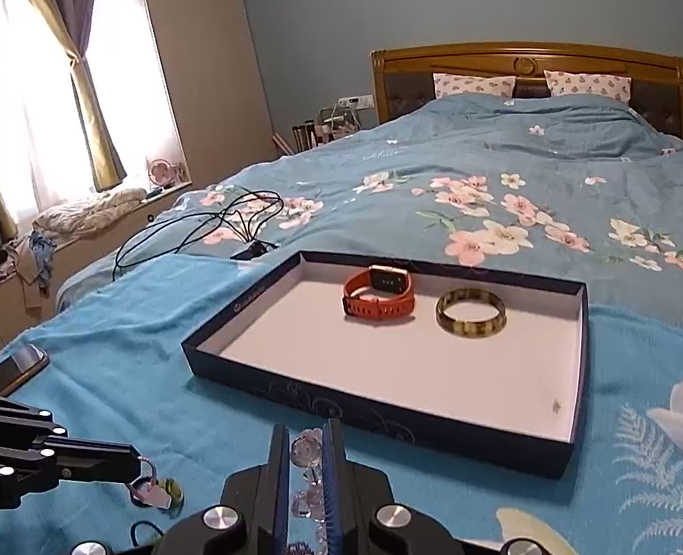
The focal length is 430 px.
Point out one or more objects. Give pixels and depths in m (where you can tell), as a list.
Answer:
- orange watch [380, 294]
- brown bangle [472, 312]
- clear crystal bracelet [312, 469]
- pink beaded bracelet [152, 490]
- phone [16, 369]: 0.372 m
- dark blue tray [384, 407]: 0.243 m

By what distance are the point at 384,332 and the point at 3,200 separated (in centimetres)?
245.8

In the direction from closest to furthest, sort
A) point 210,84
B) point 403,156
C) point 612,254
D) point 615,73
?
point 612,254 → point 403,156 → point 615,73 → point 210,84

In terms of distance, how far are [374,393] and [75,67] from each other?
275.1 cm

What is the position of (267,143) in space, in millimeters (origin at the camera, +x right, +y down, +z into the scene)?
(-529, -1012, 3037)

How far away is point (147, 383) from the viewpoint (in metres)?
0.339

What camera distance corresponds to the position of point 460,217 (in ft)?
2.248

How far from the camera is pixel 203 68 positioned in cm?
246.6

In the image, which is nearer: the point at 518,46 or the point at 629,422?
the point at 629,422

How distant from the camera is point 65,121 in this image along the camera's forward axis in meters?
2.100

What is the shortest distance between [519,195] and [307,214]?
0.495 meters

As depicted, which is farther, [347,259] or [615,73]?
[615,73]

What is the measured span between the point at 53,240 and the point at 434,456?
2294 mm

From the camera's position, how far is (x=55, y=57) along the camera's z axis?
6.310ft

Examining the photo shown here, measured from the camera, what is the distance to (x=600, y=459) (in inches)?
8.14

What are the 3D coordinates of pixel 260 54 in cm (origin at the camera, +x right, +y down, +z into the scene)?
(-54.8, -166.3, 279.6)

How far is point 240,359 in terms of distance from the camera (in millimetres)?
356

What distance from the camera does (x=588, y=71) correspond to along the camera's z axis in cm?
168.0
